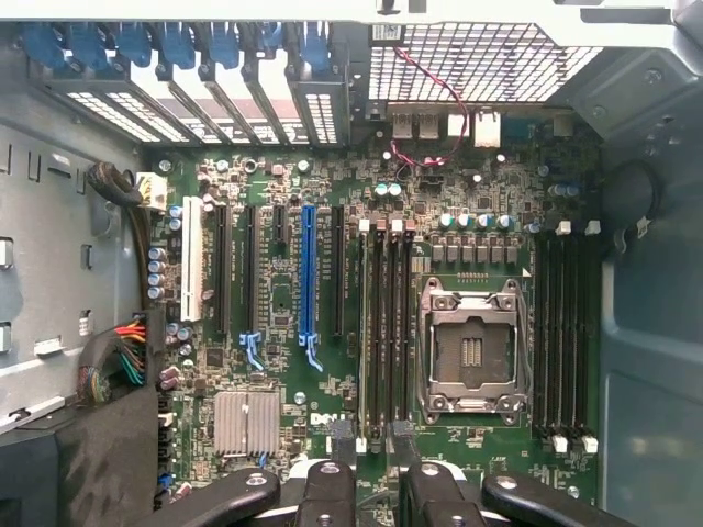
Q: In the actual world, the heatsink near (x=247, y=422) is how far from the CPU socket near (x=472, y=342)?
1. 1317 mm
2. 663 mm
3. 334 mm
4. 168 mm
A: 4
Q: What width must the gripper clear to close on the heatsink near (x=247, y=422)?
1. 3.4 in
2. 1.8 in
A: 2
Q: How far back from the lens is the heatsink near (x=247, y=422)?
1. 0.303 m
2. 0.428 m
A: 1
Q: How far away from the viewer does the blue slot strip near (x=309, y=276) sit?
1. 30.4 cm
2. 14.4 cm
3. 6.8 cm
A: 1
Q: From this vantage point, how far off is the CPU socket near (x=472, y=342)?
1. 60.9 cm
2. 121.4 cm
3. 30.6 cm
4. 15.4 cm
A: 3
